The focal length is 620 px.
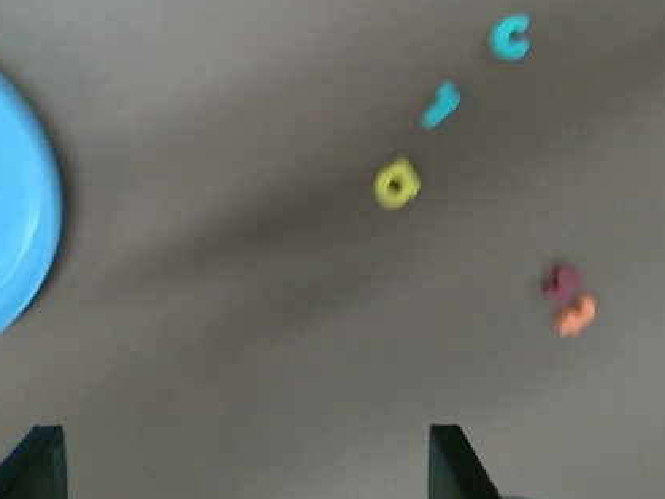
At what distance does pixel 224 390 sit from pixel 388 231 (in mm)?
157

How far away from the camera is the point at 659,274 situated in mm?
483

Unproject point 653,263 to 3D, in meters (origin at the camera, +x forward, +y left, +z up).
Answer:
(0.478, -0.239, -0.009)

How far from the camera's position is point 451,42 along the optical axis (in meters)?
0.385

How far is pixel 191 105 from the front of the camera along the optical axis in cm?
36.0

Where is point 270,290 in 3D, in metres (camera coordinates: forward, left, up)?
(0.413, 0.042, -0.027)

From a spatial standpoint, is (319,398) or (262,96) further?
(319,398)

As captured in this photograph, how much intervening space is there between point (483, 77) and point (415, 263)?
0.431 feet

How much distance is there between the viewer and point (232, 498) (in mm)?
461

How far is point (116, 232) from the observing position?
0.375 m

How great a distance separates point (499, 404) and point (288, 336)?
179mm

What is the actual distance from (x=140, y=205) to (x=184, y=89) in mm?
77

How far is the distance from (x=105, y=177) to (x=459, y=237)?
238 mm

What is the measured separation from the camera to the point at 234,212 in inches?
15.31

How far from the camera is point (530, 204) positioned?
1.434 ft

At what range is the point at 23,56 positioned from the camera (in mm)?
329

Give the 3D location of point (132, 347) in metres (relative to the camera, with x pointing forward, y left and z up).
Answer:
(0.403, 0.132, -0.064)

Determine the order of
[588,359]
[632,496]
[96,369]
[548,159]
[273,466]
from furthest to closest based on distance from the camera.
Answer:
[632,496] > [588,359] > [273,466] > [548,159] > [96,369]

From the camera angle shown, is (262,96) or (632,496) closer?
(262,96)

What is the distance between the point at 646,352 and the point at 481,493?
44.0 centimetres

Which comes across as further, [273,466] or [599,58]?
[273,466]

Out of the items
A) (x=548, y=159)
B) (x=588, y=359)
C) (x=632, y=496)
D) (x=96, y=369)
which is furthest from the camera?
(x=632, y=496)

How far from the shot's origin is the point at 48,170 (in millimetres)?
332
